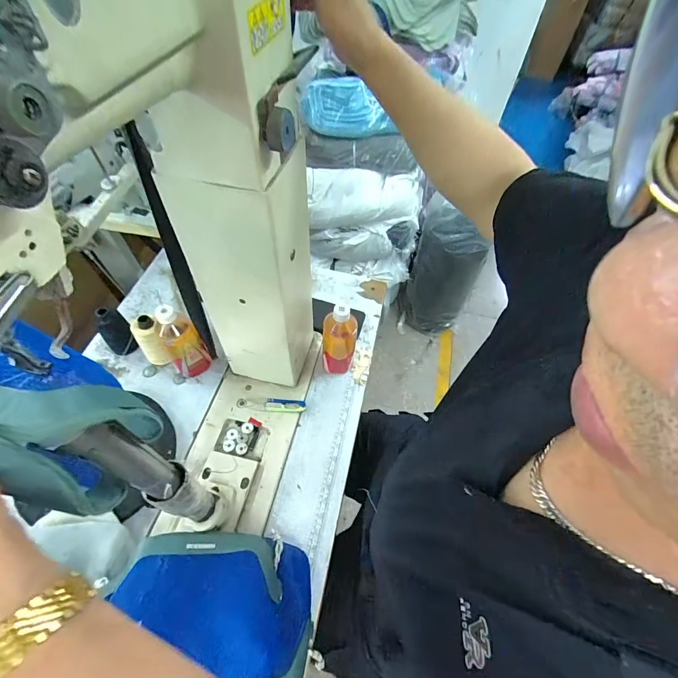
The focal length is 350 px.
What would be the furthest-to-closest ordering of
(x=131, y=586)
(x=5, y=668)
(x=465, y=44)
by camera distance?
(x=465, y=44) > (x=131, y=586) > (x=5, y=668)

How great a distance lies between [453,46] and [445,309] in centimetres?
93.8

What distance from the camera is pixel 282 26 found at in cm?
33.7

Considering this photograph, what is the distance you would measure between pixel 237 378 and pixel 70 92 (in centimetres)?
60.9

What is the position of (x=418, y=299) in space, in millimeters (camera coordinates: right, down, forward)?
(364, -181, 1602)

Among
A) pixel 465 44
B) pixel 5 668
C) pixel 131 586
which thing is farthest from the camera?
pixel 465 44

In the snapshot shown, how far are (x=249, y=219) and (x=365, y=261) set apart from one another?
1.087 metres

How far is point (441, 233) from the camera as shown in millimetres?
1265

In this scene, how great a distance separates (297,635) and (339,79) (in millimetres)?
1301

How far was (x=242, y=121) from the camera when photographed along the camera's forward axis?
32.4cm

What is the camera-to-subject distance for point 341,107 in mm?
1074

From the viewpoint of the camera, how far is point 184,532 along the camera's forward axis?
0.522 m

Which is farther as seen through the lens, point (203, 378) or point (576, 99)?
point (576, 99)

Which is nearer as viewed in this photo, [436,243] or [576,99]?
[436,243]

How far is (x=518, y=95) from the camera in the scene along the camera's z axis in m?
2.089

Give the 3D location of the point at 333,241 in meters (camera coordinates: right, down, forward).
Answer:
(-0.022, -0.391, 1.410)

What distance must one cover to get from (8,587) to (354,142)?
50.26 inches

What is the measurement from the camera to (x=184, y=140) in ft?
1.144

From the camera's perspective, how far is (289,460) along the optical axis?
25.96 inches

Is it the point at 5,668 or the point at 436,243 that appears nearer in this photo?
the point at 5,668

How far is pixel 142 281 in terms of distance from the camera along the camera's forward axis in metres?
0.915

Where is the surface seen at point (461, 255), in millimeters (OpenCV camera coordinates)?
(456, -313, 1311)

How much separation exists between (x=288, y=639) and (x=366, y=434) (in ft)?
1.384
